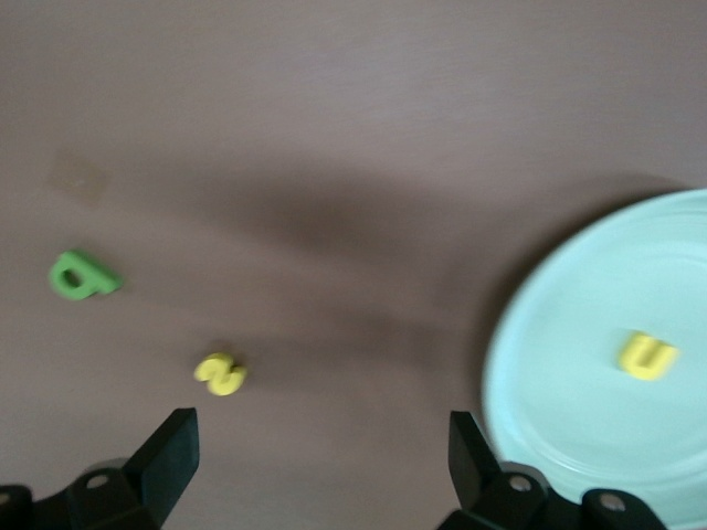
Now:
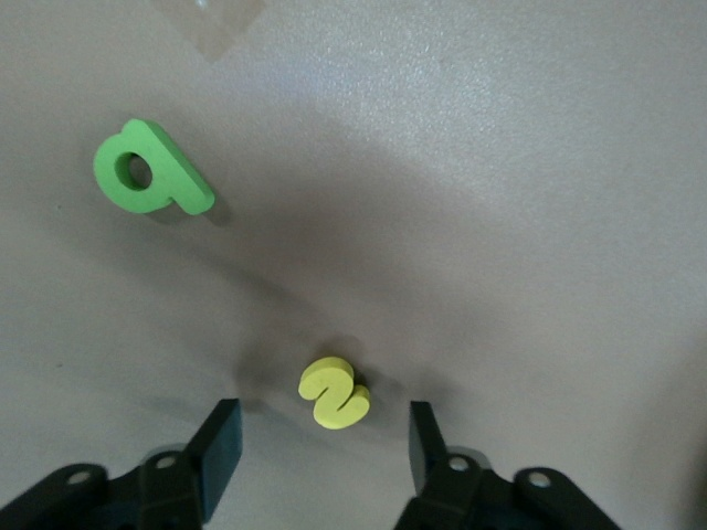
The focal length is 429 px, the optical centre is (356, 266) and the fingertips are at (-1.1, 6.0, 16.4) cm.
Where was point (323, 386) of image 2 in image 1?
[210, 371]
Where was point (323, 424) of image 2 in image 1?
[217, 393]
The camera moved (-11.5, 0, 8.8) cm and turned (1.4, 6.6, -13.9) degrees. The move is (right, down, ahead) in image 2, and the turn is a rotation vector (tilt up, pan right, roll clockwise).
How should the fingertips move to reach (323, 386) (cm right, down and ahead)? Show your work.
In image 1: (210, 371)
Lens distortion: small
Without the rotation = (210, 371) rotated by (-1.4, -6.6, 13.9) degrees = (128, 341)
Parallax in x = 128 − 323 = -195 px
Pixels from centre = 128 − 356 = -228 px
Depth = (focal length × move right − pixels from centre × move ahead) ÷ parallax = (429 × (-11.5) − (-228) × 8.8) ÷ (-195) = (-4933.5 − (-2006.4)) ÷ (-195) = -2927.1 ÷ (-195) = 15.0 cm
Right of the camera = (x − centre x) × depth ÷ focal length = (323 − 356) × 15.0 ÷ 429 = -1.2 cm
Down from the camera = (y − centre y) × depth ÷ focal length = (386 − 266) × 15.0 ÷ 429 = 4.2 cm
Offset = (right, down, depth) − fingertips = (-1.2, 4.2, 15.0) − (-1.1, 6.0, 16.4) = (-0.1, -1.8, -1.4) cm
If I closed now, would that point be between the fingertips? no
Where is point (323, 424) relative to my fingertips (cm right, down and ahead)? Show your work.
In image 1: (217, 393)
Lens distortion: small
Without the rotation = (217, 393) rotated by (-1.4, -6.6, 13.9) degrees = (129, 366)
Parallax in x = 129 − 323 = -194 px
Pixels from centre = 129 − 356 = -227 px
Depth = (focal length × move right − pixels from centre × move ahead) ÷ parallax = (429 × (-11.5) − (-227) × 8.8) ÷ (-194) = (-4933.5 − (-1997.6)) ÷ (-194) = -2935.9 ÷ (-194) = 15.1 cm
Right of the camera = (x − centre x) × depth ÷ focal length = (323 − 356) × 15.1 ÷ 429 = -1.2 cm
Down from the camera = (y − centre y) × depth ÷ focal length = (424 − 266) × 15.1 ÷ 429 = 5.6 cm
Offset = (right, down, depth) − fingertips = (-1.2, 5.6, 15.1) − (-1.1, 6.0, 16.4) = (-0.1, -0.4, -1.3) cm
If I closed now, would that point be between the fingertips? yes
